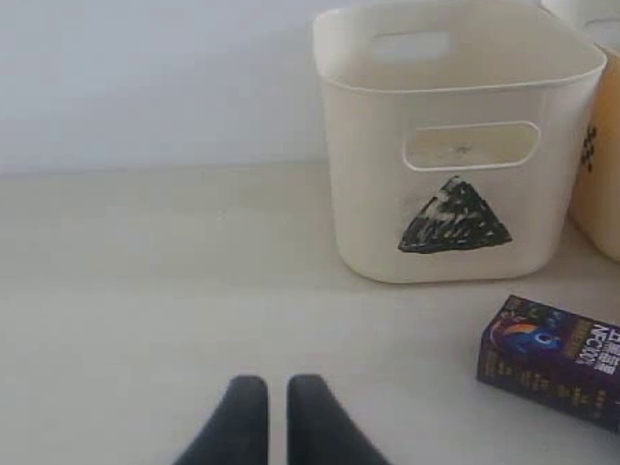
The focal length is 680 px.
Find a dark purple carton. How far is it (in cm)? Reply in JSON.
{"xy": [592, 369], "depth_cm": 35.2}
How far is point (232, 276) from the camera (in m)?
0.519
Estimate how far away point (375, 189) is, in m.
0.442
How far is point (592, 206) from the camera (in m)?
0.501
